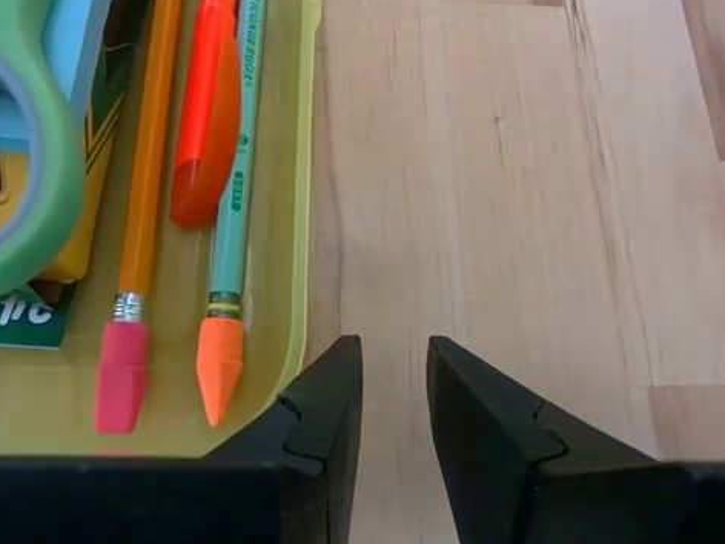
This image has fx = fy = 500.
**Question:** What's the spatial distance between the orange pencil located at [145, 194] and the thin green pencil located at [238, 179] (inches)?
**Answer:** 0.9 inches

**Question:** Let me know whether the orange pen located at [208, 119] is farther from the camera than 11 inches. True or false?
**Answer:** false

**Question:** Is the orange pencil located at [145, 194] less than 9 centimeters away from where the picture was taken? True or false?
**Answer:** false

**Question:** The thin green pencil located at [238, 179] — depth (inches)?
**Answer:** 4.9 inches

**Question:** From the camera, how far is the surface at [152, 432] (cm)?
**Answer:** 11.6 centimeters

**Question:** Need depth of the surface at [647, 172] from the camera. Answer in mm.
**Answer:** 153 millimeters

